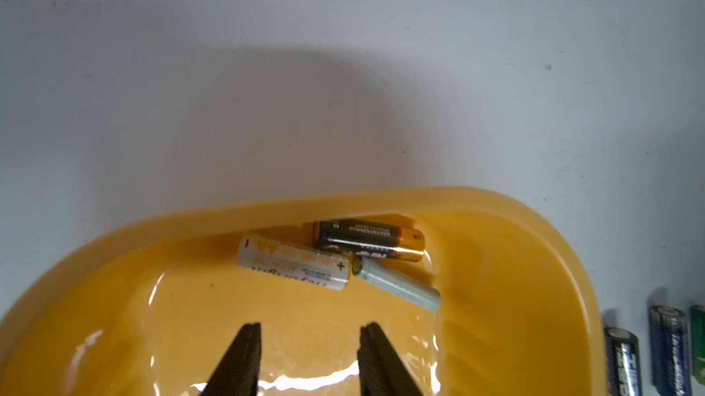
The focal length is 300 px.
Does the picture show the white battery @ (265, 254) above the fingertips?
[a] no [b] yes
[b]
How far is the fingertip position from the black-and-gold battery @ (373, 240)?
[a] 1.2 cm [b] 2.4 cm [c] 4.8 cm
[c]
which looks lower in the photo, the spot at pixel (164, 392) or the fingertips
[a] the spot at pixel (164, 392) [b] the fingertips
[a]
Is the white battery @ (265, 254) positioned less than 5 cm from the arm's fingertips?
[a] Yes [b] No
[a]
